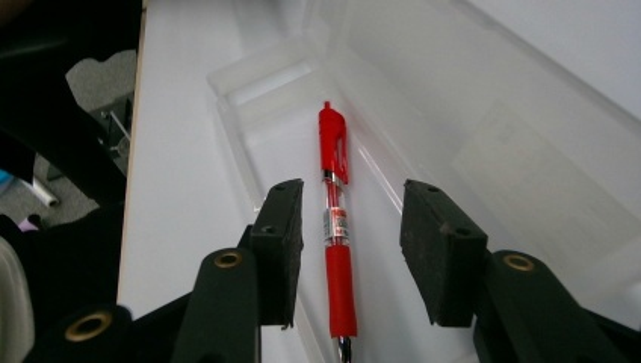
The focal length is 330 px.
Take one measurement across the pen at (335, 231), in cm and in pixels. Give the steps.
Actual span ~ 1.1 cm
Edge pixels: (324, 232), (348, 231)
Apparent span = sqrt((348 - 324)**2 + (232 - 231)**2) = 24 px
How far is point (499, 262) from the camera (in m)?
0.07
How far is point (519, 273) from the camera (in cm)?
6.3
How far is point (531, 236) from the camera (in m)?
0.11
